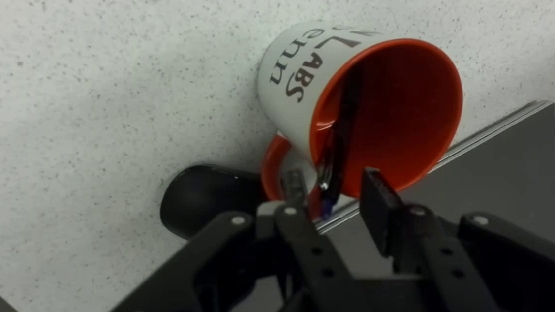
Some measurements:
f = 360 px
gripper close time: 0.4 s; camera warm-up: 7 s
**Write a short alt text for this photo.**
A robot gripper reaches toward a tipped-over white mug with an orange inside on a speckled surface.

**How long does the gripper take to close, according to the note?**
0.4 s

**What's the camera's distance to the spot at (415, 26)? No need to be exact.**
27 centimetres

**What's the z-distance of the point at (209, 198) from the camera? No need to be exact.**
25 centimetres

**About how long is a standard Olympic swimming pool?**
50 metres

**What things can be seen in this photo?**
A mug lying on its side, a slim dark pen-like object, a rounded black object, a speckled surface and a black gripper.

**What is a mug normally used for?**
Drinking hot drinks

**depth of the slim black pen at (340, 140)
No need to be exact.**
18 centimetres

